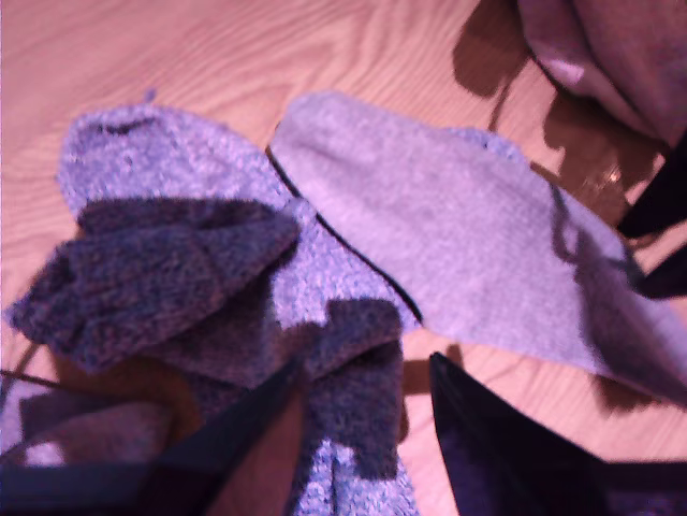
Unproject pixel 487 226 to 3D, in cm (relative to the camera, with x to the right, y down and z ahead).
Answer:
(6.3, -1.7, 22.3)

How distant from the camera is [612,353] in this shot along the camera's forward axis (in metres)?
0.230

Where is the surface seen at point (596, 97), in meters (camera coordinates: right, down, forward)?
(0.131, -0.089, 0.261)

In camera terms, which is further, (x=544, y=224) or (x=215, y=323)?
(x=544, y=224)

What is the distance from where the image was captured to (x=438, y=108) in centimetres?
26.0

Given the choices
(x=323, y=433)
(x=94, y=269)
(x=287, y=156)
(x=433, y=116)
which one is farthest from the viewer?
(x=433, y=116)

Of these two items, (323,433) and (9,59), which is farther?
(9,59)

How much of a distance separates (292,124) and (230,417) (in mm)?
157

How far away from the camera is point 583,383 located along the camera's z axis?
0.235m

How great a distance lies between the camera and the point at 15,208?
0.210 meters

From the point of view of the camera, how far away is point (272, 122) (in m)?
0.241

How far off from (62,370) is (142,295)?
0.064 m

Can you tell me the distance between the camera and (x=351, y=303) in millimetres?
209

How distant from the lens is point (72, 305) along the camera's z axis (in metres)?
0.161

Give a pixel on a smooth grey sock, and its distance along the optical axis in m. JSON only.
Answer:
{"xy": [463, 247], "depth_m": 0.222}

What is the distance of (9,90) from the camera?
22.2cm

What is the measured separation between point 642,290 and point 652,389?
79 millimetres

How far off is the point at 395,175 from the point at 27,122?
168mm
